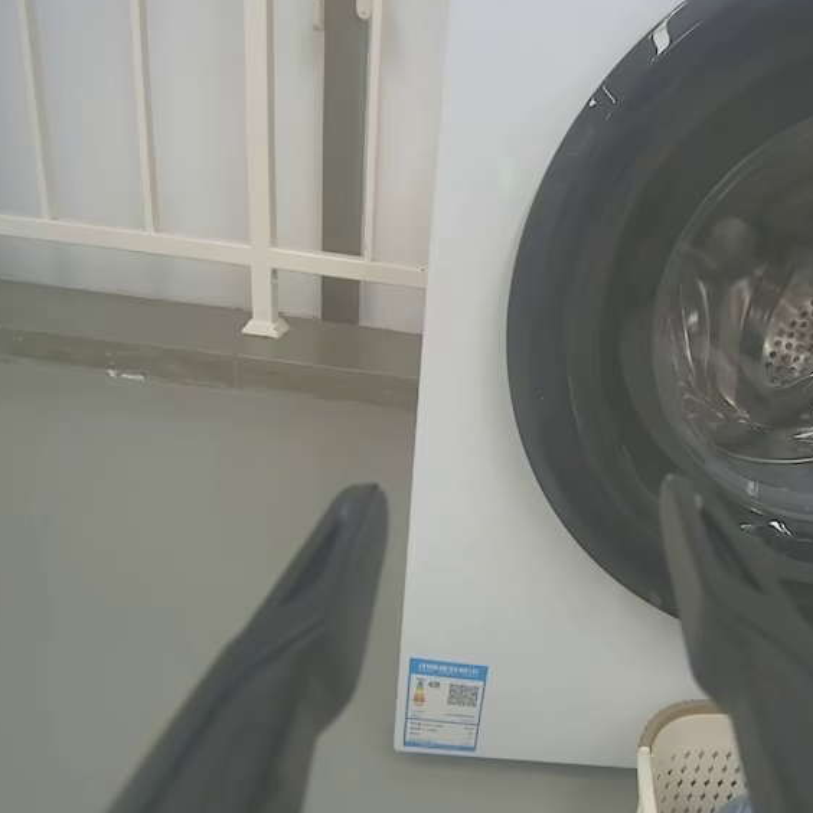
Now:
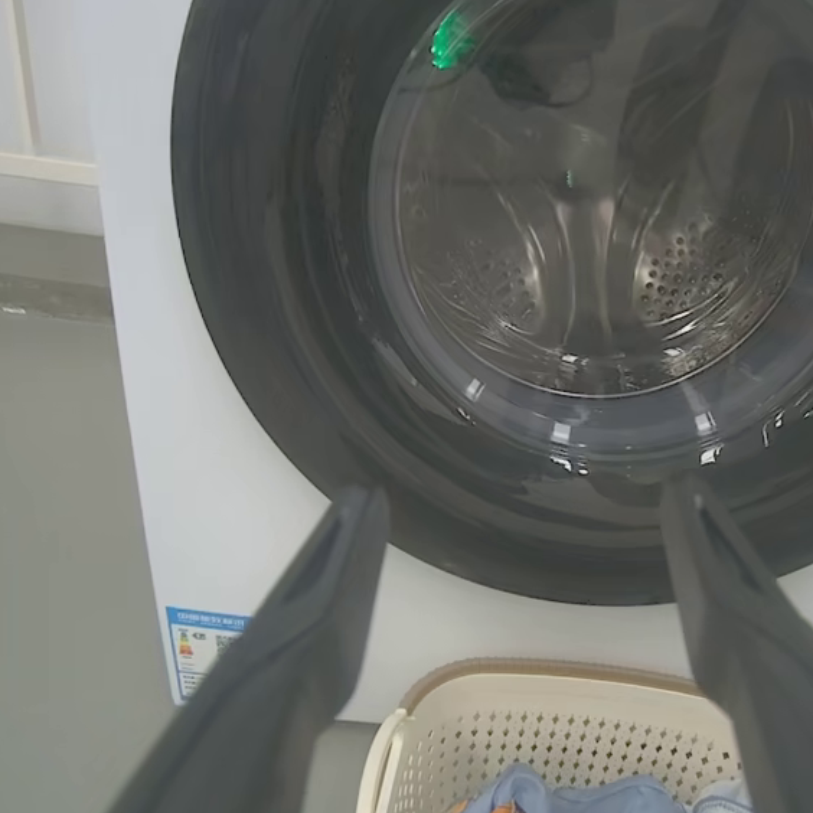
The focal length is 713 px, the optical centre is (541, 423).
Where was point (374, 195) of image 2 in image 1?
[652, 299]
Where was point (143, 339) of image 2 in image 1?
[439, 421]
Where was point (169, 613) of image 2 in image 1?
[411, 663]
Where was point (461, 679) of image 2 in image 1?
[684, 719]
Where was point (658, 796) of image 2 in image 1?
out of view
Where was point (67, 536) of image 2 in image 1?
[243, 595]
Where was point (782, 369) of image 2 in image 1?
out of view
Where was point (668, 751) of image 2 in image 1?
out of view
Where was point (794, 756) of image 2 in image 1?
on the gripper
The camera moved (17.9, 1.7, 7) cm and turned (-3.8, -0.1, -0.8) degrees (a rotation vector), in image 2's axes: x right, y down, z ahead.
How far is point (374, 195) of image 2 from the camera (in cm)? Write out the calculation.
Same point in image 1: (652, 299)
Lens distortion: small
With the camera's turn undone = (652, 299) rotated by (3.8, 0.1, 0.8) degrees = (657, 251)
Disparity in x = 657 - 374 = 283 px
Pixels from centre = 657 - 541 = 116 px
Depth = (focal length * move right - pixels from centre * move ahead) / disparity = (713 * 17.9 - 116 * 7) / 283 = (12762.7 - 812) / 283 = 11950.7 / 283 = 42.2 cm
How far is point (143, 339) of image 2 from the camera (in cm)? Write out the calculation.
Same point in image 1: (439, 421)
Lens distortion: small
With the camera's turn undone = (439, 421) rotated by (3.8, 0.1, 0.8) degrees = (440, 372)
Disparity in x = 440 - 143 = 297 px
Pixels from centre = 440 - 541 = -101 px
Depth = (focal length * move right - pixels from centre * move ahead) / disparity = (713 * 17.9 - (-101) * 7) / 297 = (12762.7 - (-707)) / 297 = 13469.7 / 297 = 45.4 cm
